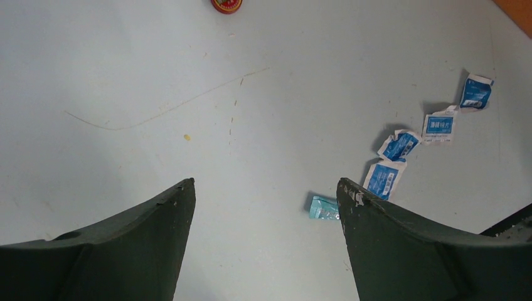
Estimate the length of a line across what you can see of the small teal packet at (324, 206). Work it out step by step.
True size: about 2.4 cm
Edge pixels: (324, 219), (325, 198)
Size in the image = sqrt((325 - 324)^2 + (219 - 198)^2) = 21 px
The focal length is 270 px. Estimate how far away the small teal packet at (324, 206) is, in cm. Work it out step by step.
Depth = focal length * true size / size in the image = 270 * 2.4 / 21 = 30.9 cm
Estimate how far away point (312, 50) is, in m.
0.25
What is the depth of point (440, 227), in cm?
8.1
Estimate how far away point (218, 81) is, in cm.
23.4
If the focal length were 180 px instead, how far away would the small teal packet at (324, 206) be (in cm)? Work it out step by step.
Depth = focal length * true size / size in the image = 180 * 2.4 / 21 = 20.6 cm
